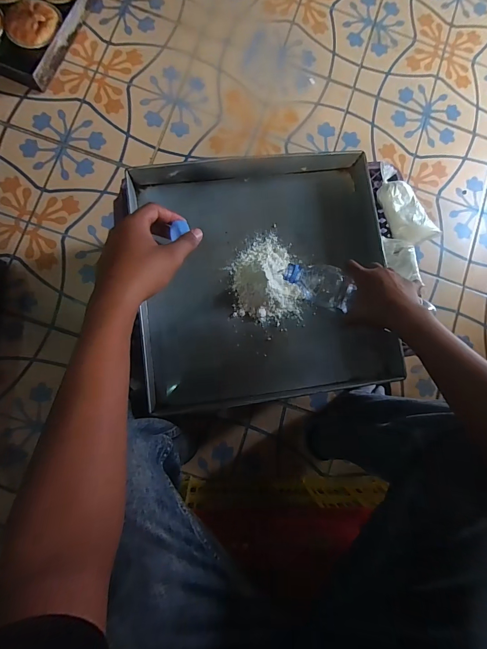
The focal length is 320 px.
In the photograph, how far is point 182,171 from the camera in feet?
2.114

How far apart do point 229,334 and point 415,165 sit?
2.884 ft

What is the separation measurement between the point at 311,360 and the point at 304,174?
379 mm

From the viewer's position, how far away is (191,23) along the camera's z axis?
1019mm

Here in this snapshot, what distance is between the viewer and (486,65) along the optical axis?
1.094m

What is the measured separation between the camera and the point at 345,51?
1046 mm

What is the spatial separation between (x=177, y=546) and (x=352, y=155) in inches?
28.37

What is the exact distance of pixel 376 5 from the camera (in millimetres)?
1087

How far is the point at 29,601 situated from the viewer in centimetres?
24.0

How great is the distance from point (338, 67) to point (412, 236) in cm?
76.5

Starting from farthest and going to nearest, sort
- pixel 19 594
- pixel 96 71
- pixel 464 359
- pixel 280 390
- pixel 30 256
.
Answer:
pixel 96 71 > pixel 30 256 > pixel 280 390 > pixel 464 359 > pixel 19 594

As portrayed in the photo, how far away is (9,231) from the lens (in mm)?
875

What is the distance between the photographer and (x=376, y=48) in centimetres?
106.5

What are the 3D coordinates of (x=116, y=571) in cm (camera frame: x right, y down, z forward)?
(-12.7, 24.7, 32.0)

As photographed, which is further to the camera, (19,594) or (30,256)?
(30,256)

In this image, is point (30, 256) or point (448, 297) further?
point (448, 297)

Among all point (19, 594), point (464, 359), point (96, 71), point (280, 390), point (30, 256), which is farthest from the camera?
point (96, 71)

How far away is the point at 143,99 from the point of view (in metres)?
0.967

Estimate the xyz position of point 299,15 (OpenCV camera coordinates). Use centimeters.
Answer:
(18.2, -100.2, 104.2)

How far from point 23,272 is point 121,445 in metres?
0.768

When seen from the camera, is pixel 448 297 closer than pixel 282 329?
No

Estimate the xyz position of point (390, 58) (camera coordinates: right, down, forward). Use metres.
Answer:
(0.490, -0.884, 1.068)

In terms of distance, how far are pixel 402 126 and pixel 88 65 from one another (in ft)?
3.247
